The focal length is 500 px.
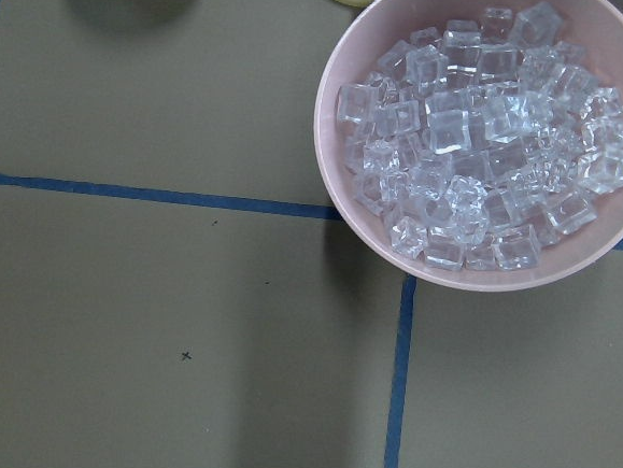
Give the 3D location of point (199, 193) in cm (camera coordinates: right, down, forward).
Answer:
(-9.2, -3.4, 41.3)

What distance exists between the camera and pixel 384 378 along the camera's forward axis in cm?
37.6

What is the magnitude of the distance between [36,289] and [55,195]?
81mm

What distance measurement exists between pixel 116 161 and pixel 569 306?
379mm

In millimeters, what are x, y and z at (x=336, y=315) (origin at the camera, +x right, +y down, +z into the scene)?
(19, 63, 386)

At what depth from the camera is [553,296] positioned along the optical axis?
366 mm

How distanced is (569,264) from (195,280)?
0.272m

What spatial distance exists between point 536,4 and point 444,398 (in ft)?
0.917

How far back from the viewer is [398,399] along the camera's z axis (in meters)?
0.373

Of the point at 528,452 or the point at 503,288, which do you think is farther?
the point at 528,452

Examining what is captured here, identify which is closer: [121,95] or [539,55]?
[539,55]

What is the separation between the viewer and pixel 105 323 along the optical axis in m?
0.411

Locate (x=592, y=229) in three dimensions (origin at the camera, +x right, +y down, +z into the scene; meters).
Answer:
(0.175, -0.003, 0.305)

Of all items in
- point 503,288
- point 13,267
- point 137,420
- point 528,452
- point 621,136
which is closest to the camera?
point 503,288

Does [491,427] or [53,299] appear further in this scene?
[53,299]

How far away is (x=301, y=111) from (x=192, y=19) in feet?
0.427

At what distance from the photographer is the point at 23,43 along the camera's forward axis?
0.452 m

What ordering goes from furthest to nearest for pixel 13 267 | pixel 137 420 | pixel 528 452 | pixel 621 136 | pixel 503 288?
pixel 13 267 > pixel 137 420 > pixel 528 452 > pixel 621 136 > pixel 503 288

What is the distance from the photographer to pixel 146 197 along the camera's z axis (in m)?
0.419

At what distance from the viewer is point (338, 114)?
0.336m

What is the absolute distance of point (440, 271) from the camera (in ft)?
1.038

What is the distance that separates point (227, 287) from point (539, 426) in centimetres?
25.5

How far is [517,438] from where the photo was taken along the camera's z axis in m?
0.359
